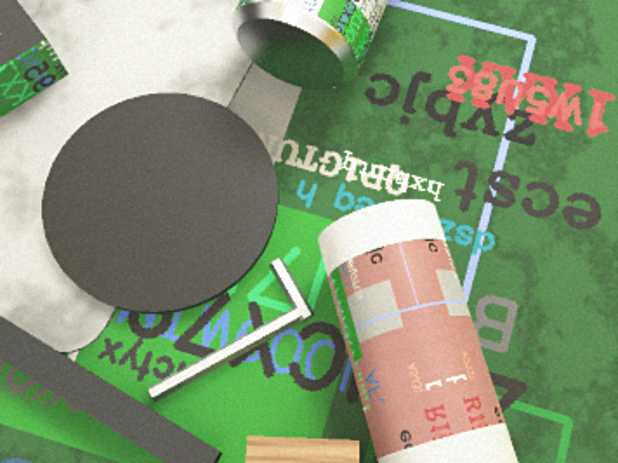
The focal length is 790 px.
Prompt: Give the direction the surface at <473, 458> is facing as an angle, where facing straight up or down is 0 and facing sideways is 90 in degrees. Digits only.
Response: 13

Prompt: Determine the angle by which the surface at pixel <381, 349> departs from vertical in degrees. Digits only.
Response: 54

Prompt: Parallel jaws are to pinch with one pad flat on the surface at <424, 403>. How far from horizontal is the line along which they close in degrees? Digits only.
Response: 78

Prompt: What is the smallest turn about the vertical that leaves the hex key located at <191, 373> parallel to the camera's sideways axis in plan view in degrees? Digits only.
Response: 29

